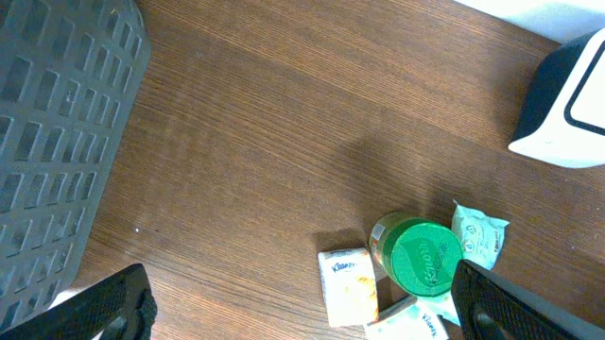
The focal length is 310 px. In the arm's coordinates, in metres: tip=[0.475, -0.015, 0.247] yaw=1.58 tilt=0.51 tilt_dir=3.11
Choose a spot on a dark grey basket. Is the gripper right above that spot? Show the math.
Dark grey basket: pixel (77, 46)
Spot straight below the gripper: (296, 213)
Gap right in the picture ≈ -0.167 m
Gap up in the picture ≈ 0.132 m
Picture right, in the arm's axes = (cos(yaw), sin(yaw)) = (cos(1.58), sin(1.58)) = (-0.009, 1.000)
Picture up, in the arm's axes = (-sin(yaw), cos(yaw)) = (-1.000, -0.009)
Move = gap right × picture right + gap up × picture up = -0.167 × (-0.009, 1.000) + 0.132 × (-1.000, -0.009) = (-0.130, -0.168) m
New position = tip + move = (0.475, -0.015) + (-0.130, -0.168) = (0.345, -0.183) m
Length of the move = √((-0.130)² + (-0.168)²) = 0.212 m
Lined up (within 0.02 m)? 0.212 ≥ 0.02, so no
